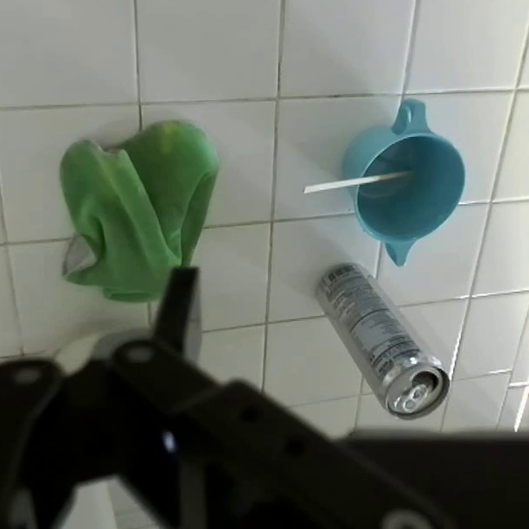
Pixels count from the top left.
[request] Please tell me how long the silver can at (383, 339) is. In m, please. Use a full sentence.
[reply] The longest measurement of the silver can at (383, 339) is around 0.156 m.
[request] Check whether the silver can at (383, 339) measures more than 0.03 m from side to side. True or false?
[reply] true
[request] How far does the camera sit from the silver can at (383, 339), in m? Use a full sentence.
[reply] Relative to the camera, the silver can at (383, 339) sits at a depth of 0.505 m.
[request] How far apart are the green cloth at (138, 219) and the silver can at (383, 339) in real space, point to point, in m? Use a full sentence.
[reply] distance from the green cloth at (138, 219) to the silver can at (383, 339) is roughly 0.215 m
